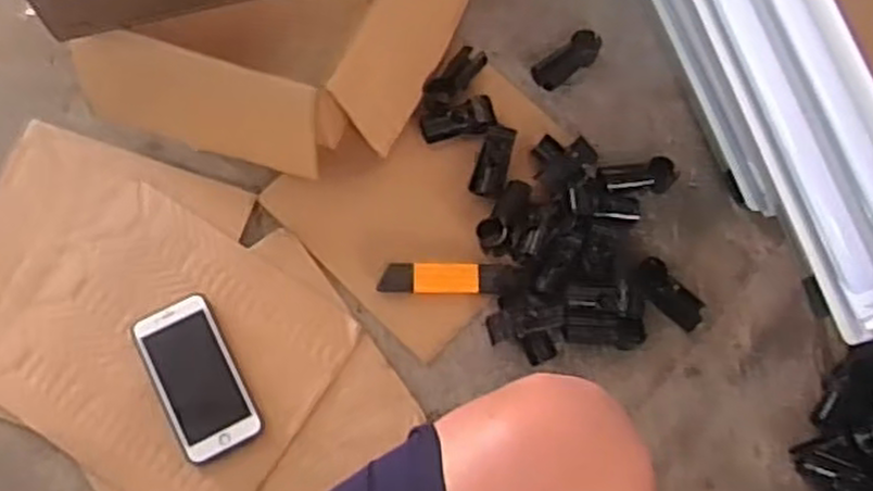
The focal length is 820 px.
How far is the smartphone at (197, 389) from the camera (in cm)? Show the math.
Edge pixels: (162, 308), (228, 451)
True span across the line of sight ≈ 15.5 cm
Apparent span = √((228 - 162)² + (451 - 308)²) = 157 px
Depth = focal length · true span / apparent span = 820 · 15.5 / 157 = 81.0 cm
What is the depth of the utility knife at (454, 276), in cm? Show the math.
Edge pixels: (380, 278), (515, 278)
True span across the line of sight ≈ 14.2 cm
Apparent span = 515 - 380 = 135 px
Depth = focal length · true span / apparent span = 820 · 14.2 / 135 = 86.3 cm
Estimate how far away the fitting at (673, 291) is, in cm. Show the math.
Edge pixels: (639, 264), (698, 325)
True span across the line of sight ≈ 8.9 cm
Apparent span = √((698 - 639)² + (325 - 264)²) = 85 px
Depth = focal length · true span / apparent span = 820 · 8.9 / 85 = 85.9 cm
